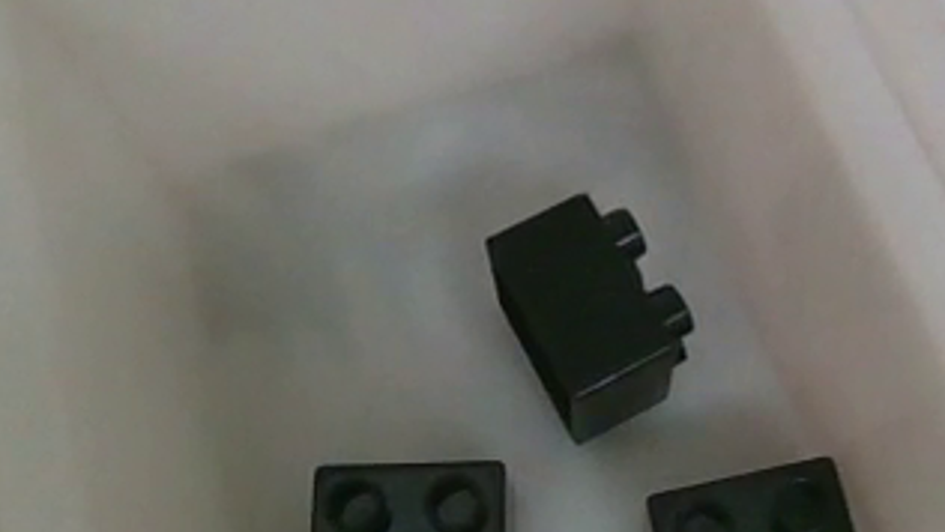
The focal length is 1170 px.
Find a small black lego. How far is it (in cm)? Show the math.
Position in the image: (599, 333)
Edge pixels: (525, 346), (641, 284)
Apparent size = sqrt((641 - 525)^2 + (346 - 284)^2) = 132 px
Real size ≈ 2.1 cm
Distance from the camera = focal length * real size / apparent size = 1170 * 2.1 / 132 = 18.6 cm
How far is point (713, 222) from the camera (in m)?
0.226
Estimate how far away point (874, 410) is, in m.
0.169
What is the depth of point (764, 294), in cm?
21.2
